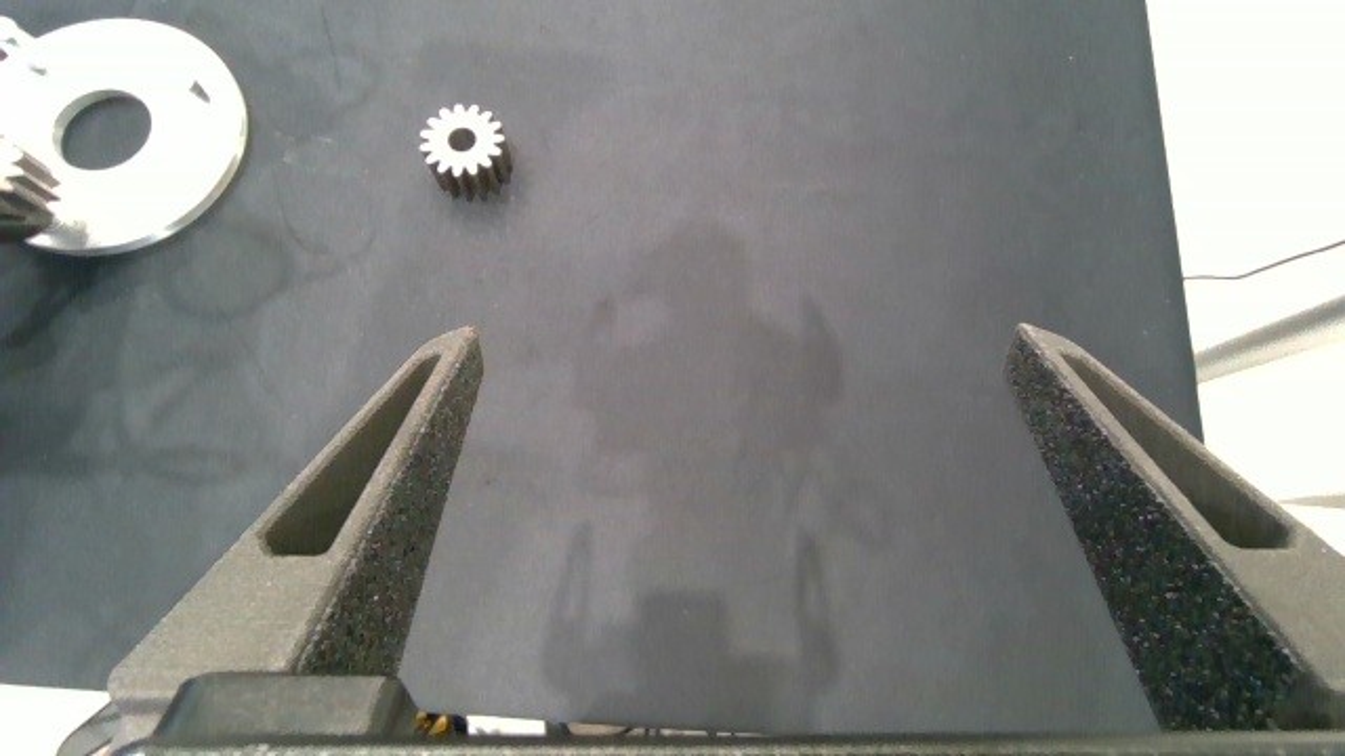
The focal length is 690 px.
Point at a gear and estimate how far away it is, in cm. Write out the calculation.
Position in the image: (465, 145)
Edge pixels: (451, 110), (482, 195)
Size in the image = √((482 − 451)² + (195 − 110)²) = 90 px
Real size ≈ 4.5 cm
Distance from the camera = focal length × real size ÷ size in the image = 690 × 4.5 ÷ 90 = 34.5 cm
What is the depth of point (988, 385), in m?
0.357
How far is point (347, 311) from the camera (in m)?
0.348
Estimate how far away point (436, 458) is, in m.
0.104
